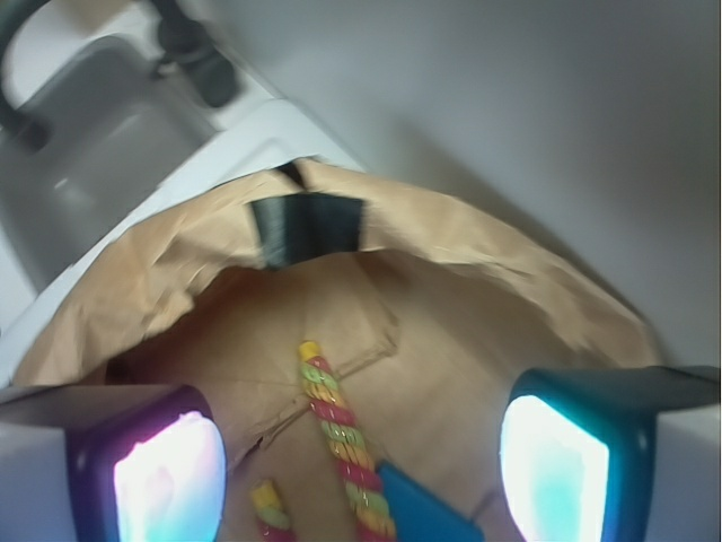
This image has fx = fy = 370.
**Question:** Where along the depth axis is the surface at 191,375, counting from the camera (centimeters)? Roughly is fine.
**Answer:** 21 cm

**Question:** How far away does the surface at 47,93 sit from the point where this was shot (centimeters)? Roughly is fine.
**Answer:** 29 cm

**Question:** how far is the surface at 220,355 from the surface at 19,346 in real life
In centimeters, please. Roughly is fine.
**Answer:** 15 cm

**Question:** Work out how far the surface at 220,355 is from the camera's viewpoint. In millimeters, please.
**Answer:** 214 mm

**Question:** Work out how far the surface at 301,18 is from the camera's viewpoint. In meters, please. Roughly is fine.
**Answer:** 0.17 m

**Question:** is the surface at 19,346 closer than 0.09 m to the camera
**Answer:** No

